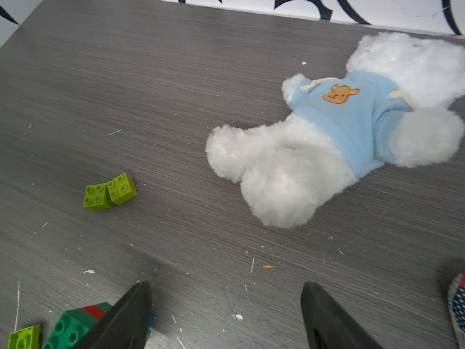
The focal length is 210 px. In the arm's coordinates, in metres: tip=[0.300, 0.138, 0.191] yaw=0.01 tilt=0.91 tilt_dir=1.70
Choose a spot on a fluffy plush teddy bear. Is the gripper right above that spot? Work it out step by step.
Fluffy plush teddy bear: at (373, 118)
Spot straight below the gripper: (253, 282)
Gap right in the image ≈ 0.132 m
Gap up in the image ≈ 0.144 m
Image right, in the arm's axes = (cos(yaw), sin(yaw)) = (cos(0.01), sin(0.01)) = (1.000, 0.010)
Image up, in the arm's axes = (-sin(yaw), cos(yaw)) = (-0.010, 1.000)
Move = gap right × image right + gap up × image up = 0.132 × (1.000, 0.010) + 0.144 × (-0.010, 1.000) = (0.131, 0.145) m
Goal = tip + move = (0.300, 0.138) + (0.131, 0.145) = (0.431, 0.283) m
Length of the move = √(0.131² + 0.145²) = 0.195 m
Lined up (within 0.02 m)? 0.195 ≥ 0.02, so no
